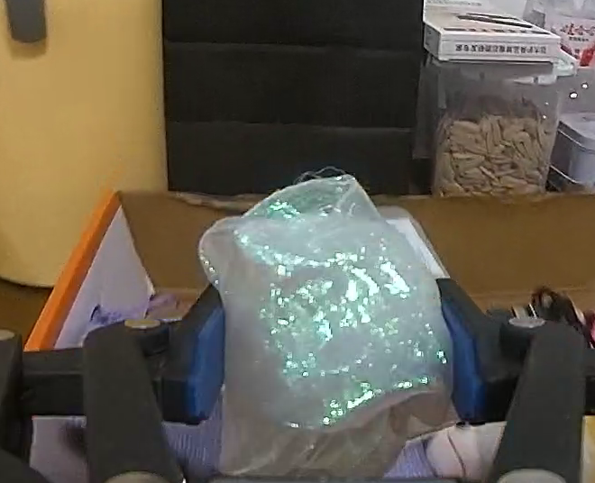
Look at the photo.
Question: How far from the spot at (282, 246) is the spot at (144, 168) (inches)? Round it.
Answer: 12 in

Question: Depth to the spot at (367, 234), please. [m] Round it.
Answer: 0.13 m

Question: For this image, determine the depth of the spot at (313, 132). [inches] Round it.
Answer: 20 in

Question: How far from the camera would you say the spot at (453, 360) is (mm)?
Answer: 121 mm

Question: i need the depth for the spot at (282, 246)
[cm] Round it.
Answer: 13 cm

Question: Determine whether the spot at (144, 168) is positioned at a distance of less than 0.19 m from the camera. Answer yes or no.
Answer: No

